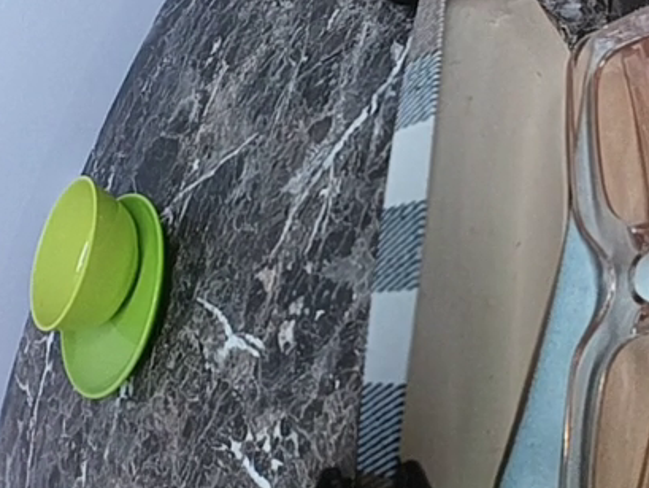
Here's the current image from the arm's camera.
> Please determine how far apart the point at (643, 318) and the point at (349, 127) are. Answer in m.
approximately 0.200 m
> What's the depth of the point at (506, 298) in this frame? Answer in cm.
approximately 11.7 cm
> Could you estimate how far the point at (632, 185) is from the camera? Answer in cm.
approximately 11.2 cm
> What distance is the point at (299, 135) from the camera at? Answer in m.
approximately 0.305 m
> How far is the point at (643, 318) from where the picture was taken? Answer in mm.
approximately 102 mm
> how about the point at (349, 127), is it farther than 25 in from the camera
no
